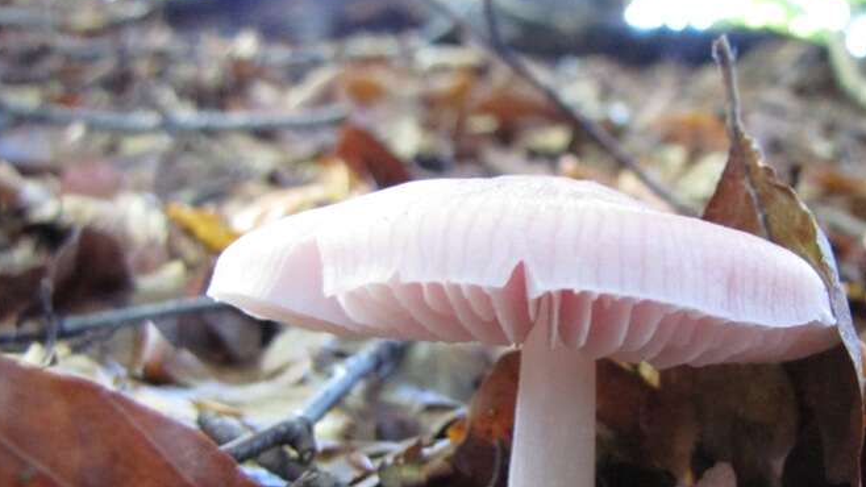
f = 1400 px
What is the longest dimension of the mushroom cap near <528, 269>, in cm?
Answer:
It's about 4.5 cm long.
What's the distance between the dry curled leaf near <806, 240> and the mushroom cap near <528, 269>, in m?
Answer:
~0.034 m
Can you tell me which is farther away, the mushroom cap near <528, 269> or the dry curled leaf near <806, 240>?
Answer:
The dry curled leaf is the more distant one.
